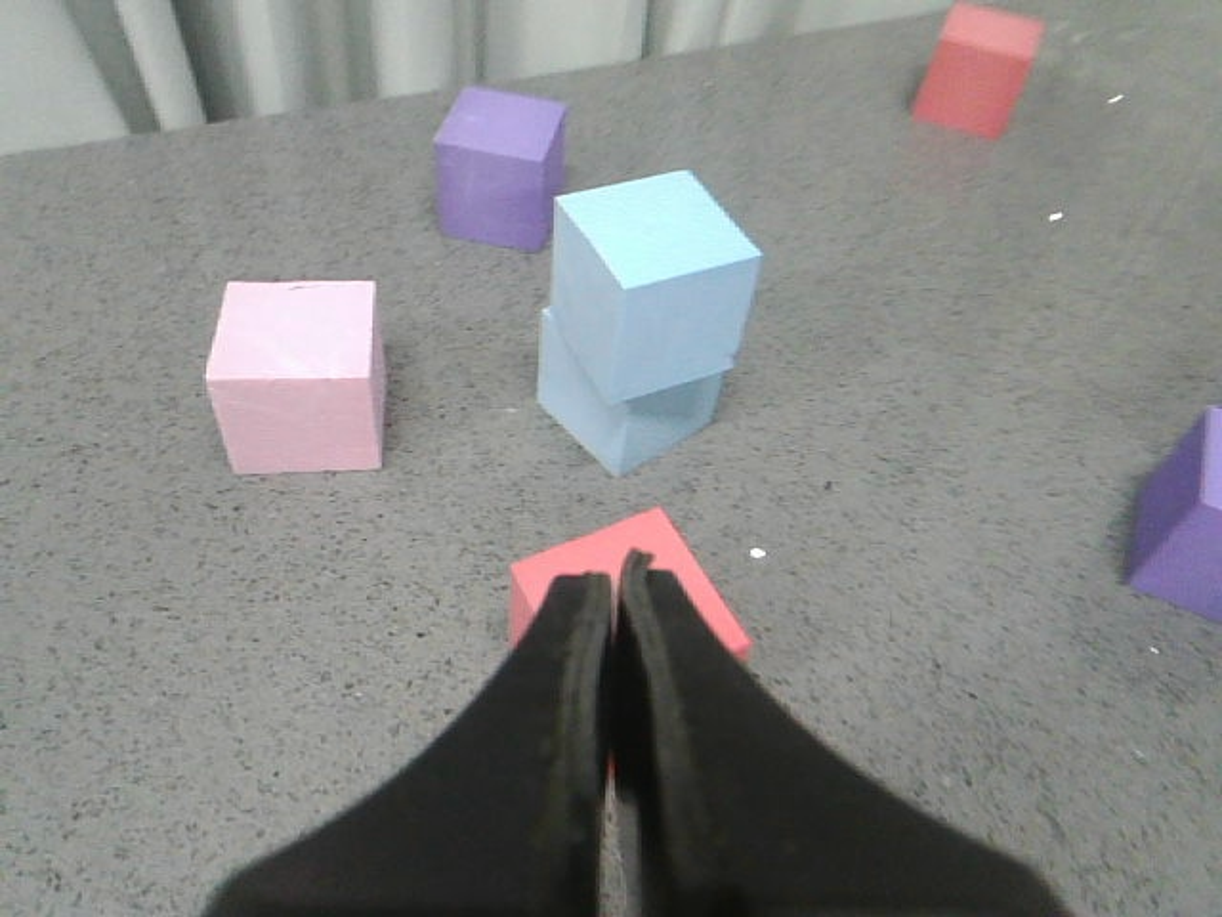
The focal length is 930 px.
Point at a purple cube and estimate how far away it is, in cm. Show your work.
Pixel: (499, 144)
Opposite edges: (484, 240), (510, 94)
Span in the image = sqrt((510 - 484)^2 + (240 - 94)^2) = 148 px
True span: about 8.2 cm
Distance = focal length * true span / span in the image = 930 * 8.2 / 148 = 51.5 cm
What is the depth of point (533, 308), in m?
0.498
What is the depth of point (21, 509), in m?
0.388
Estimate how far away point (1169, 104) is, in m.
0.713
